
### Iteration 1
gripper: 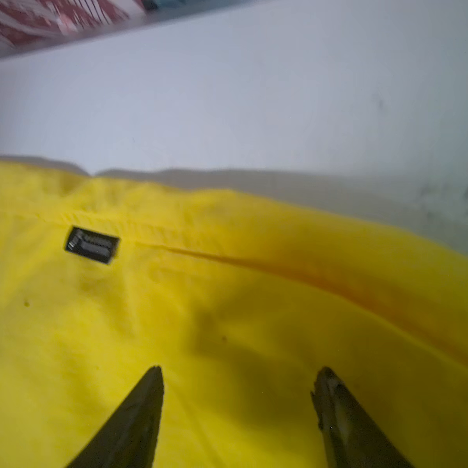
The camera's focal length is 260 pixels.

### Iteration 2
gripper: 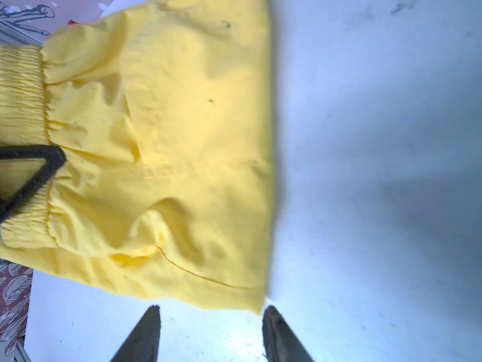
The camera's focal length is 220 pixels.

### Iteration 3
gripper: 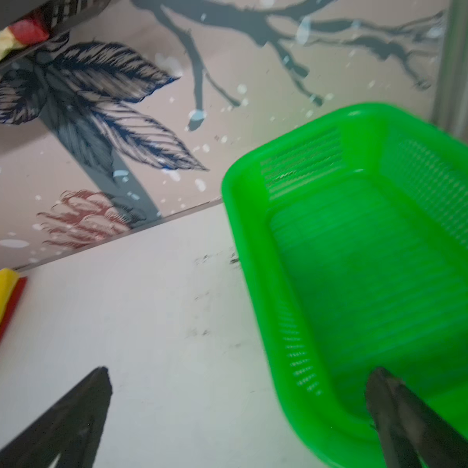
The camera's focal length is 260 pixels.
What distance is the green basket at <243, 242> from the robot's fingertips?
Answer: 8.4 inches
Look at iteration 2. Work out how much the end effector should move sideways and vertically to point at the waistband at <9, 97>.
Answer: 6.6 inches left; 2.8 inches up
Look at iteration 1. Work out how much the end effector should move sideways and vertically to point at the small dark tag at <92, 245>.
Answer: 3.1 inches left; 0.7 inches up
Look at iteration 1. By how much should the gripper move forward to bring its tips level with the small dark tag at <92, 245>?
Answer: 2.5 inches
